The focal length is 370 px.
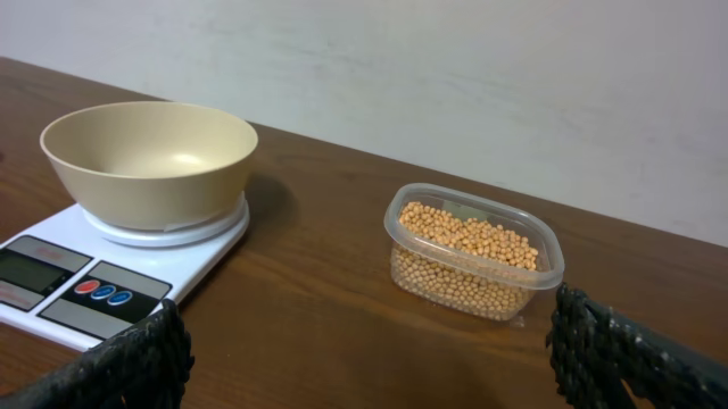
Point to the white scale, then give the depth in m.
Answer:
[68,289], 0.271 m

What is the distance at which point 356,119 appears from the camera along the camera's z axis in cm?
61.5

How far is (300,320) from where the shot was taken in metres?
0.305

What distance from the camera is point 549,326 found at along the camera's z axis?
1.143 ft

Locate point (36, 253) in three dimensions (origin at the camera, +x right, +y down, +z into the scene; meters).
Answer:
(-0.258, 0.041, 0.291)

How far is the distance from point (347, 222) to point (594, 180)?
1.347 ft

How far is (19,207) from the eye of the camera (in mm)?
364

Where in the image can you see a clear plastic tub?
(478, 284)

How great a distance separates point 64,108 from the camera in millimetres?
581

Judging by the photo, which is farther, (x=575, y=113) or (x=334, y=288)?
(x=575, y=113)

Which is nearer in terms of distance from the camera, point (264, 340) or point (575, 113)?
point (264, 340)

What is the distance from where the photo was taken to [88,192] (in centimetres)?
27.4

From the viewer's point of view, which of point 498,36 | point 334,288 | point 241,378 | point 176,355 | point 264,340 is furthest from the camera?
point 498,36

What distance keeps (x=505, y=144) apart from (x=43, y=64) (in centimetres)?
86.0

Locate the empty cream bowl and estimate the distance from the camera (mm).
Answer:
(150, 159), 390 mm

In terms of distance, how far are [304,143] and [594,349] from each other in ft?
1.898

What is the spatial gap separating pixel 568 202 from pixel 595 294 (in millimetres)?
237

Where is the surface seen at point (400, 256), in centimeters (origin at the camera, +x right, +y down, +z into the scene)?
(3.7, 4.8, 33.4)

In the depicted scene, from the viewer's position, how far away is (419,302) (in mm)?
348

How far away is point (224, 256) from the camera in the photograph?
13.98 inches
